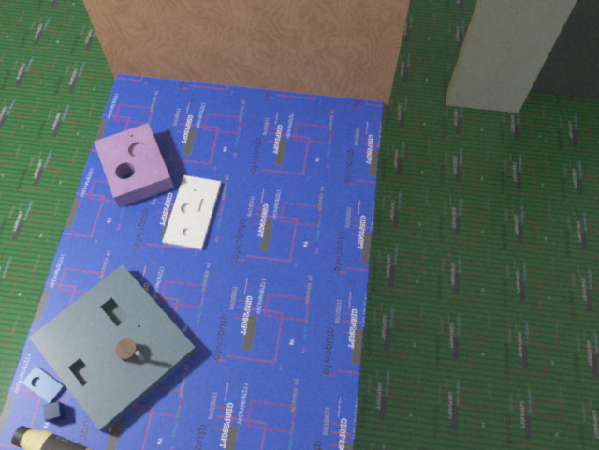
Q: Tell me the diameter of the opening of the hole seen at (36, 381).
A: 17 mm
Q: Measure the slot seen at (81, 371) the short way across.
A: 23 mm
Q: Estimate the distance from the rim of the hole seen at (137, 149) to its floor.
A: 7 mm
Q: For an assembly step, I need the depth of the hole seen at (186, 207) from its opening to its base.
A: 7 mm
